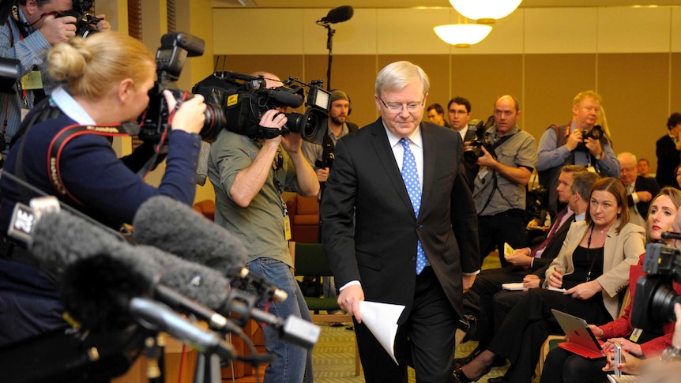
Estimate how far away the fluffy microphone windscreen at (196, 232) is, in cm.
134.1
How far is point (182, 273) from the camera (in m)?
1.232
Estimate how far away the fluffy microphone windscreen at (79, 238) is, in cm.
118.3
